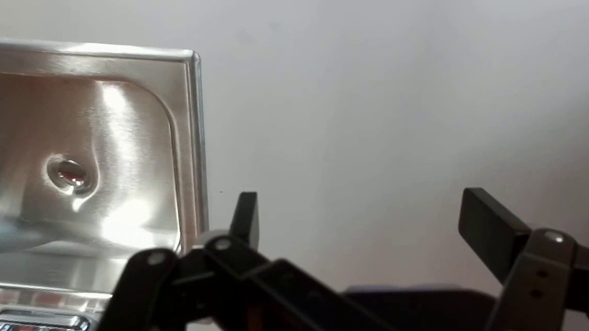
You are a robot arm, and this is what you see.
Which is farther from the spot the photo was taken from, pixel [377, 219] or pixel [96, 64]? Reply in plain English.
Comparing how far pixel [377, 219] and pixel [96, 64] are from the camera, the farther is pixel [377, 219].
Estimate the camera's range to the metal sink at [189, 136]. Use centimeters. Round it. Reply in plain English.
The metal sink at [189, 136] sits 37 centimetres from the camera.
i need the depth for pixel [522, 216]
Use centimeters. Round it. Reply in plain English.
Relative to the camera, pixel [522, 216] sits at a depth of 39 centimetres.
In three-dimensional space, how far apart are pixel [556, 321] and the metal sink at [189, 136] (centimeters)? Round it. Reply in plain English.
The direct distance between pixel [556, 321] and the metal sink at [189, 136] works out to 34 centimetres.
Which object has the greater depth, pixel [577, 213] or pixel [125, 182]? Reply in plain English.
Of pixel [577, 213] and pixel [125, 182], the one with the larger depth is pixel [125, 182].
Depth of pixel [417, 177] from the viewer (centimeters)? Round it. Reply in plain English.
In camera coordinates, pixel [417, 177] has a depth of 38 centimetres.
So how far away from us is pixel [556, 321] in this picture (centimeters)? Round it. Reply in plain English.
The distance between the lens and pixel [556, 321] is 8 centimetres.
